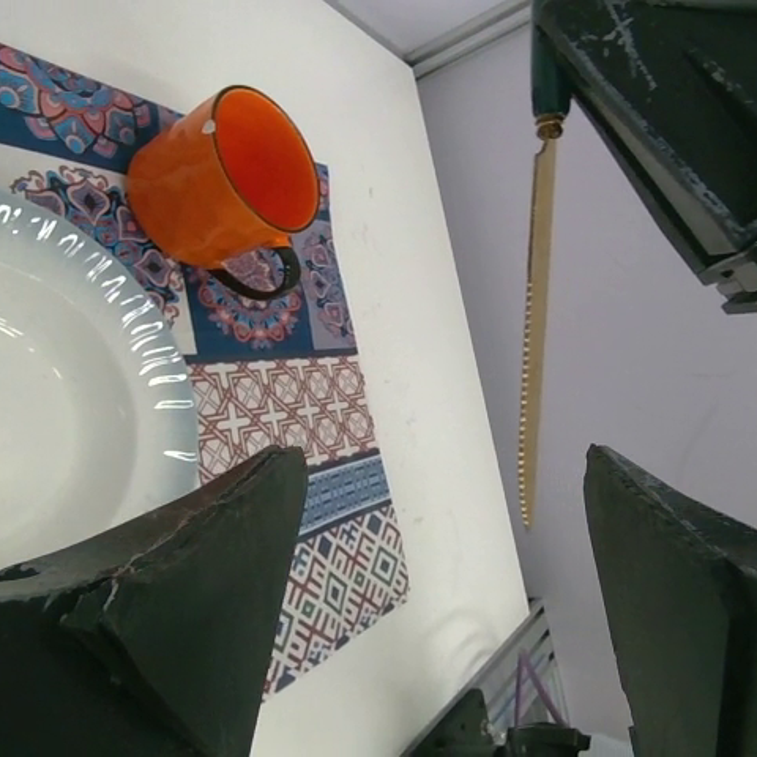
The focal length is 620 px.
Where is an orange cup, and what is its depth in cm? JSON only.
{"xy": [224, 185], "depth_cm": 33.8}
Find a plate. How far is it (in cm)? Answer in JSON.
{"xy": [67, 421], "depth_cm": 30.7}
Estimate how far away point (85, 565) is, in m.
0.08
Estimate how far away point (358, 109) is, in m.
0.64
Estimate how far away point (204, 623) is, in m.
0.09
